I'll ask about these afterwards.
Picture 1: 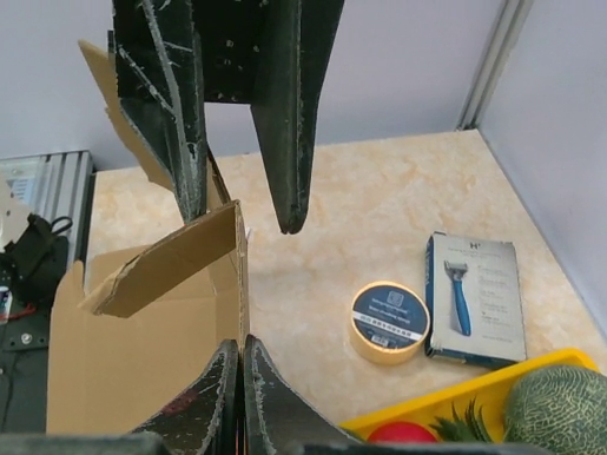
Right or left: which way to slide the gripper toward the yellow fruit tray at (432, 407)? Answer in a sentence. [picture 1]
That's right.
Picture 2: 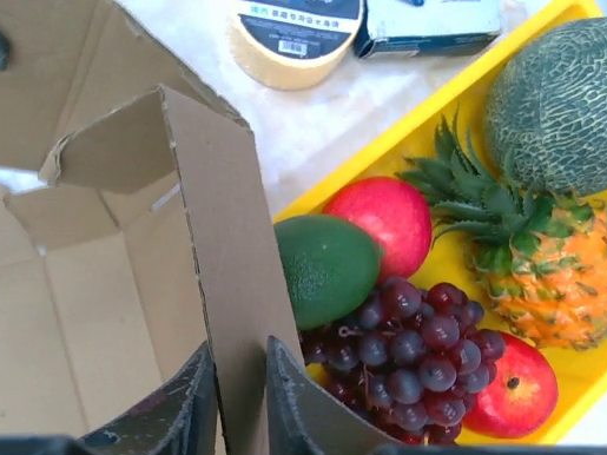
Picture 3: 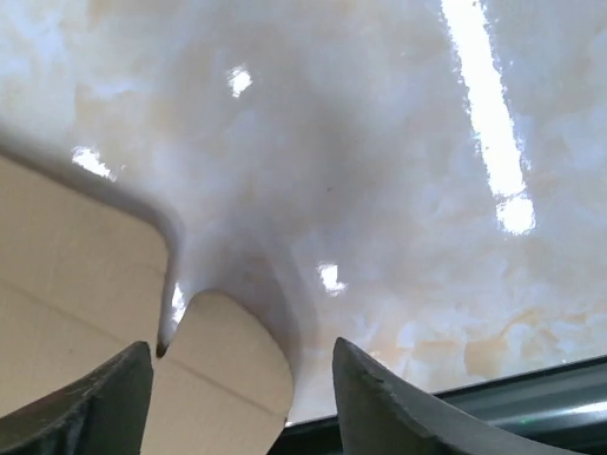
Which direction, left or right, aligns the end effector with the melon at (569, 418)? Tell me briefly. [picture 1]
Right!
